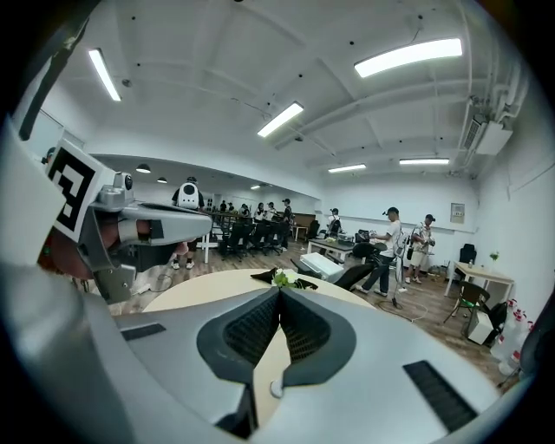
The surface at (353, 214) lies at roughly four hundred sixty-three centimetres from the camera.
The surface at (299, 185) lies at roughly four hundred eighty-two centimetres from the camera.
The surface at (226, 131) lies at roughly two hundred ninety-five centimetres from the camera.
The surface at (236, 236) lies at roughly two hundred sixty-four centimetres from the camera.
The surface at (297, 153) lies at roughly four hundred thirty-six centimetres from the camera.
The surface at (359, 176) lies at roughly four hundred thirty-seven centimetres from the camera.
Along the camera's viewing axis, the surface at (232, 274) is seventy-six centimetres out.
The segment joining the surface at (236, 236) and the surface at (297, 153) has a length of three hundred fifty-nine centimetres.
